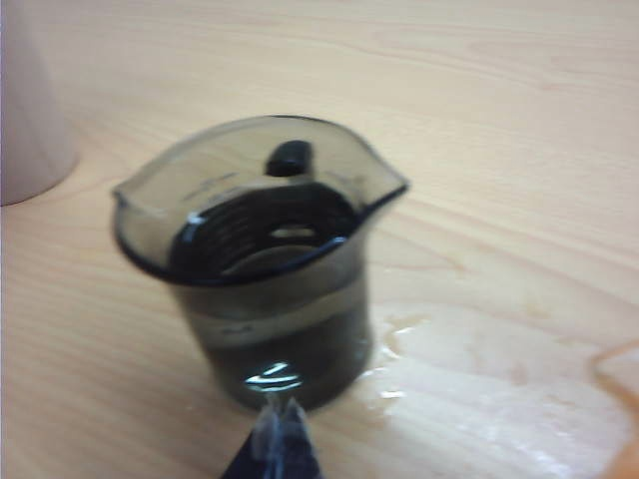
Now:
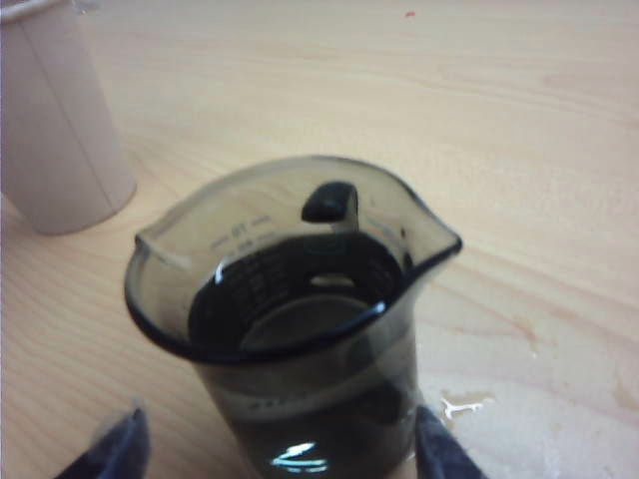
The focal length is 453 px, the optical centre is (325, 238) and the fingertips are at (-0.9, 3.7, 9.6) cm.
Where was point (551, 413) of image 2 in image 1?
[476, 326]
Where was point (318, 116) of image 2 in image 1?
[261, 81]
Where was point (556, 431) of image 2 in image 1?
[481, 339]
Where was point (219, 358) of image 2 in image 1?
[203, 282]
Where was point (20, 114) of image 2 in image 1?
out of view
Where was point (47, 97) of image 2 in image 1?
out of view
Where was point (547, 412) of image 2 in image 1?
[473, 325]
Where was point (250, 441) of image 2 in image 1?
[227, 363]
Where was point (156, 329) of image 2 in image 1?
[145, 264]
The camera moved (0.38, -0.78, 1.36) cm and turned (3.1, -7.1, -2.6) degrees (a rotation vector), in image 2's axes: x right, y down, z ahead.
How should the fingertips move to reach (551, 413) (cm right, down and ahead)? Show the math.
Same point in image 1: (476, 326)
Lens distortion: small
With the camera's turn undone = (476, 326) rotated by (-3.1, 7.1, 2.6) degrees = (539, 366)
Parallax in y = 366 - 413 = -47 px
Pixels from centre = 366 - 238 = 128 px
Depth = (focal length * move down - pixels from centre * move ahead) / parallax = (453 * (-0.78) - 128 * 1.36) / (-47) = (-353.34 - 174.08) / (-47) = -527.42 / (-47) = 11.2 cm
Right of the camera = (x - centre x) * depth / focal length = (551 - 325) * 11.2 / 453 = 5.6 cm
Down from the camera = (y - centre y) * depth / focal length = (413 - 238) * 11.2 / 453 = 4.3 cm
Offset = (right, down, depth) - fingertips = (5.6, 4.3, 11.2) - (-0.9, 3.7, 9.6) = (6.5, 0.6, 1.6) cm
Is that point where the fingertips would close? no
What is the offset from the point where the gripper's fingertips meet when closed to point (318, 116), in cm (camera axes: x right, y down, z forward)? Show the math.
Same point in image 1: (261, 81)
Lens distortion: small
With the camera's turn undone = (261, 81) rotated by (-3.1, 7.1, 2.6) degrees = (325, 108)
Parallax in y = 108 - 116 = -8 px, too small to triangulate
Estimated depth ~ 27.1 cm
Right of the camera = (x - centre x) * depth / focal length = (318 - 325) * 27.1 / 453 = -0.4 cm
Down from the camera = (y - centre y) * depth / focal length = (116 - 238) * 27.1 / 453 = -7.3 cm
Offset = (right, down, depth) - fingertips = (-0.4, -7.3, 27.1) - (-0.9, 3.7, 9.6) = (0.5, -11.0, 17.5) cm
Is that point where the fingertips would close? no
